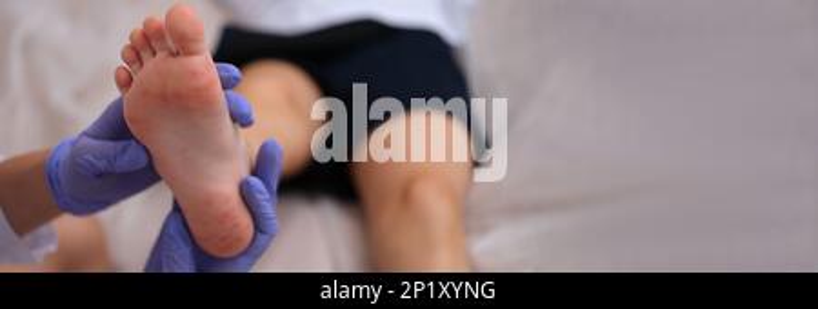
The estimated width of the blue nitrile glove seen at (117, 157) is 0.08 meters.
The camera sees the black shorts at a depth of 1.63 meters.
